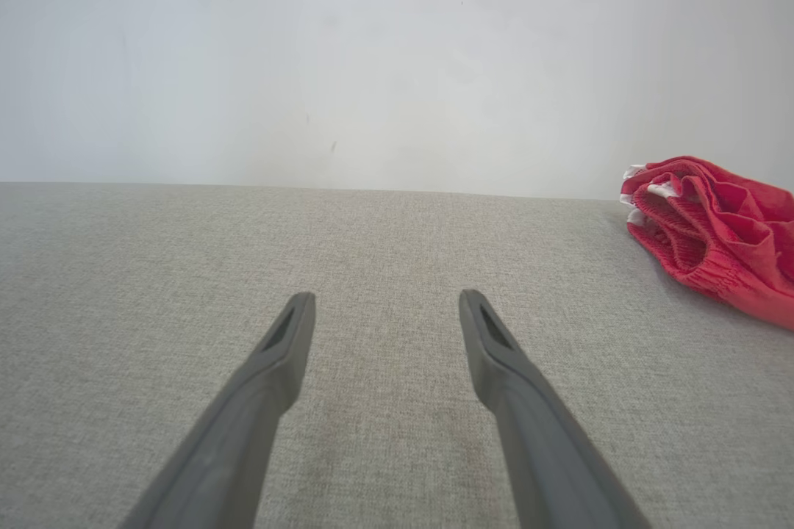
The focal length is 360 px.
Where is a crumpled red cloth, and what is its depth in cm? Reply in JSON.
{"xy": [737, 242], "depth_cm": 17.9}
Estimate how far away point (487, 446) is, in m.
0.138
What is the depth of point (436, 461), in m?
0.133
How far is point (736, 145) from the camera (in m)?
0.437
